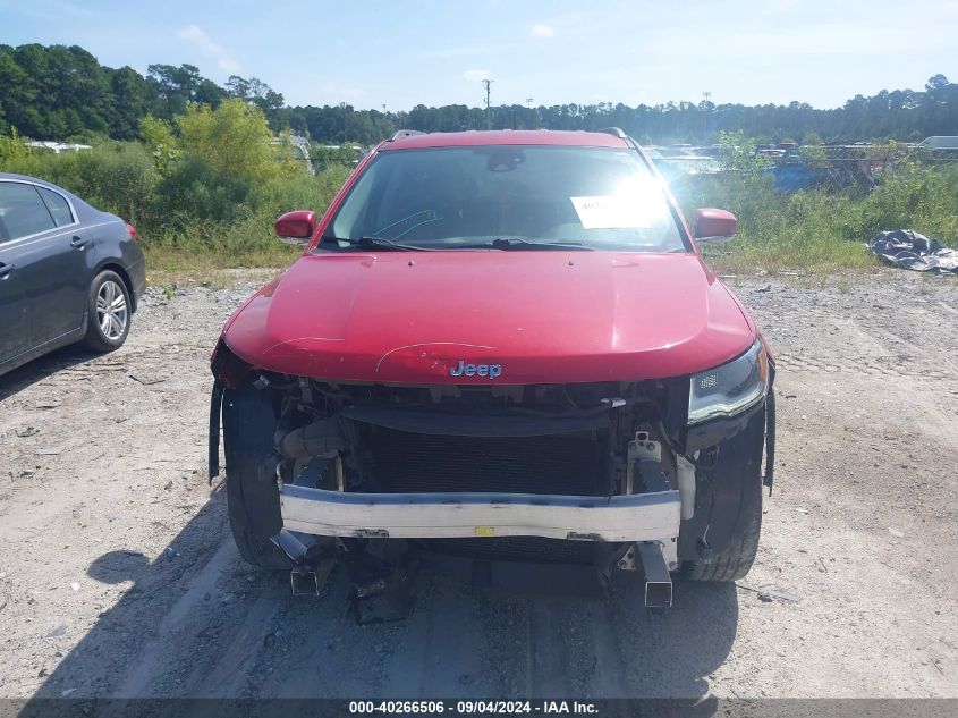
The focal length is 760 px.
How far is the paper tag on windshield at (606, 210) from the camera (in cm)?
347.9
